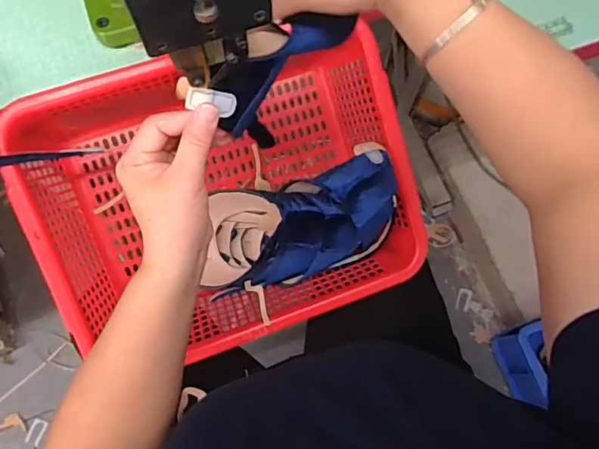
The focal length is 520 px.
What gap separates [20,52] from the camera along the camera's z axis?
54.8cm

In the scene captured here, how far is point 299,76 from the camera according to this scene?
26.70 inches

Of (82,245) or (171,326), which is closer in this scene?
(171,326)

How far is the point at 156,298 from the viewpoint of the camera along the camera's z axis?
0.377 metres

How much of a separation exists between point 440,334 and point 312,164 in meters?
0.288

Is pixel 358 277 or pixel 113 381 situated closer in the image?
pixel 113 381

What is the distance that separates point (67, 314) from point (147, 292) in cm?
23.2

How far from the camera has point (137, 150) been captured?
0.360 m

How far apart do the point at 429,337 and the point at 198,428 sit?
434 mm

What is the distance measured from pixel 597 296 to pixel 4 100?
55.9 cm

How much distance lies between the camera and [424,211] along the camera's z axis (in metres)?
1.235

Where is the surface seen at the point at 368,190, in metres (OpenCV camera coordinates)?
(0.078, -0.039, 0.580)

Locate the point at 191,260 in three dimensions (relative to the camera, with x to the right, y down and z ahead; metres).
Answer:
(-0.079, 0.026, 0.379)

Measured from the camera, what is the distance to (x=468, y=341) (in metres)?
1.180

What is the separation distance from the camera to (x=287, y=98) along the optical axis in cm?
68.2

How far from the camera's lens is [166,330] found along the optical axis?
0.393 m

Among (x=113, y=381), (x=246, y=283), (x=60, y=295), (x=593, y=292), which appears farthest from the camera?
(x=246, y=283)

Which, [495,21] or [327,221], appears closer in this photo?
[495,21]

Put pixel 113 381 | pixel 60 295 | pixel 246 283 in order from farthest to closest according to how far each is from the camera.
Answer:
pixel 246 283 → pixel 60 295 → pixel 113 381

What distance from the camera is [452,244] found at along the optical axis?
1.256m

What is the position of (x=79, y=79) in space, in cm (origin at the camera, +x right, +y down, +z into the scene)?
(-22.7, -14.9, 53.2)

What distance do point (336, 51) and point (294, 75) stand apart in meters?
0.061

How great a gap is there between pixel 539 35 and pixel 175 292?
0.299 metres
